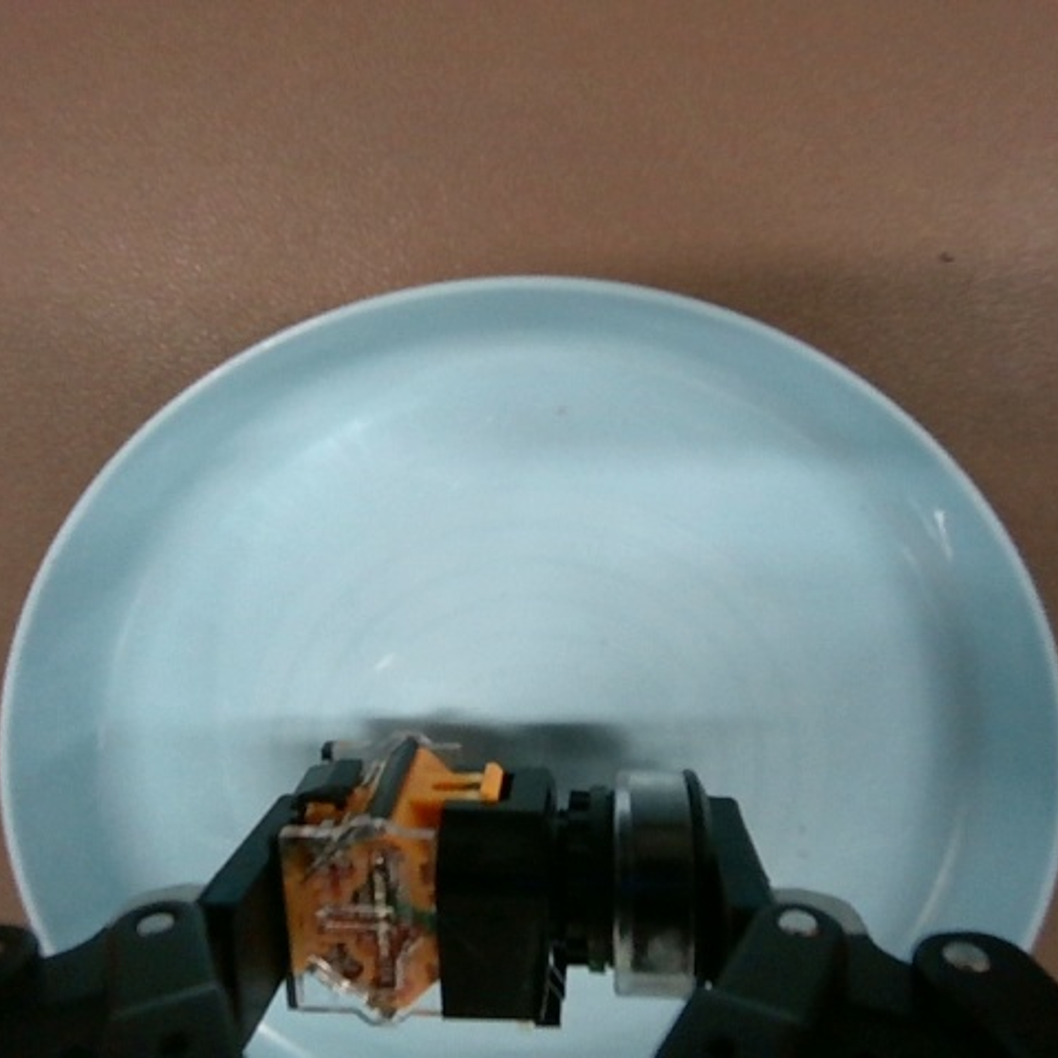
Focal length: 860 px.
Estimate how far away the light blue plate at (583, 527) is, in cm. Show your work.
Physical span ≈ 16.5 cm
Edges: (26, 610), (1044, 618)
Apparent span = √((1044 - 26)² + (618 - 610)²) = 1018 px
Depth = focal length · physical span / apparent span = 860 · 16.5 / 1018 = 13.9 cm
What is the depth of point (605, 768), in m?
0.158
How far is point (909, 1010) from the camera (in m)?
0.102
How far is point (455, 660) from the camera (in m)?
0.153
